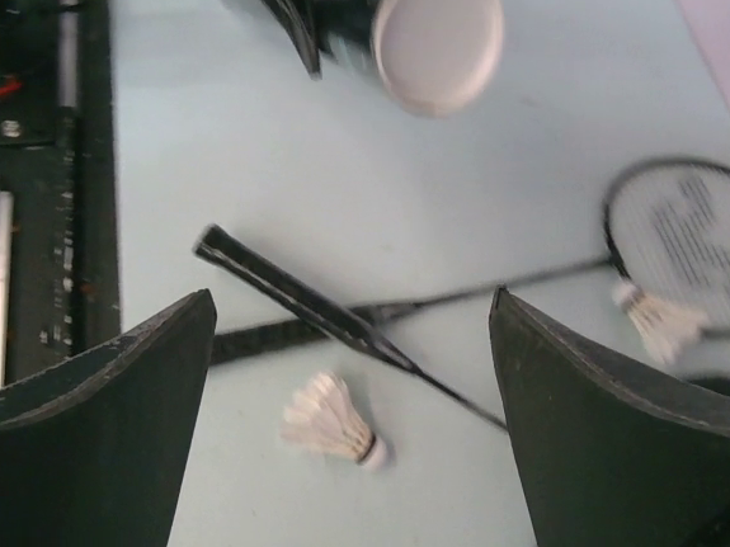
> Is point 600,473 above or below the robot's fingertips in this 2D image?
Below.
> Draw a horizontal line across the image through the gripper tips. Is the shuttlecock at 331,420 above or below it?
Below.
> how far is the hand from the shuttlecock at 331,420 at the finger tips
Roughly 313 millimeters.
